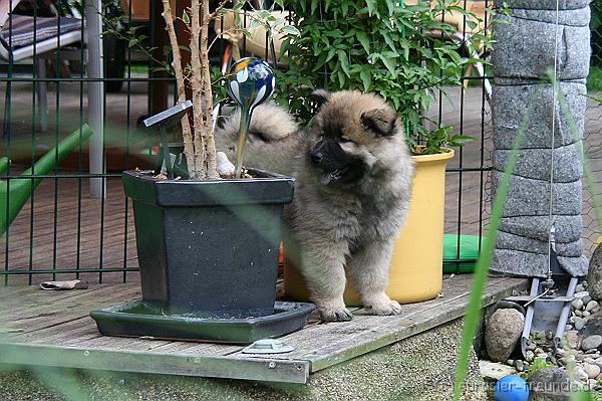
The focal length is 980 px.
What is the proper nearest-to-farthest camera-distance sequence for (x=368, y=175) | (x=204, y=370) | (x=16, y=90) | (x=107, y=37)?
(x=204, y=370) → (x=368, y=175) → (x=107, y=37) → (x=16, y=90)

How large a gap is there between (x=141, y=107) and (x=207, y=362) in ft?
23.5

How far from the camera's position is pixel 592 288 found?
4.49 metres

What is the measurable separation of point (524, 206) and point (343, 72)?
117 centimetres

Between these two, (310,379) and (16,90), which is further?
(16,90)

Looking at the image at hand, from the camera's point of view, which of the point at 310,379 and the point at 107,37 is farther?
the point at 107,37

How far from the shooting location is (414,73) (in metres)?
3.89

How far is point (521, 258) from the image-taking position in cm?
456

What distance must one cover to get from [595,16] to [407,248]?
6.53 feet

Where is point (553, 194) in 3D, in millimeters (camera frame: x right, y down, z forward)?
(1140, -27, 4438)

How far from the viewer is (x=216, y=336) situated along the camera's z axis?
316cm

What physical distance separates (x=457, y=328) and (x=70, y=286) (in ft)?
5.32

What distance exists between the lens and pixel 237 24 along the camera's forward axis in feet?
10.6

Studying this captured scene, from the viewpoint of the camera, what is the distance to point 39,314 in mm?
3686

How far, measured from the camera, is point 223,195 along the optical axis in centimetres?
304

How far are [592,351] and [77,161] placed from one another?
401 centimetres

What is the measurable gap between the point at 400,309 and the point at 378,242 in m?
0.32

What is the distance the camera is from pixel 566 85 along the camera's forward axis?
4379 mm

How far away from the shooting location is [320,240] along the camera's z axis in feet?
11.5

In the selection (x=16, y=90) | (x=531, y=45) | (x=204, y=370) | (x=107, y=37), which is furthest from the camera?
(x=16, y=90)

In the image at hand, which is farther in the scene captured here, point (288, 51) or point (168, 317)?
point (288, 51)

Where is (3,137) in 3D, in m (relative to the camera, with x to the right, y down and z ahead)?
(-2.10, -0.45, 6.95)

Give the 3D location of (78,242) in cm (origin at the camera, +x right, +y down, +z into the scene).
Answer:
(-95, 18, 420)
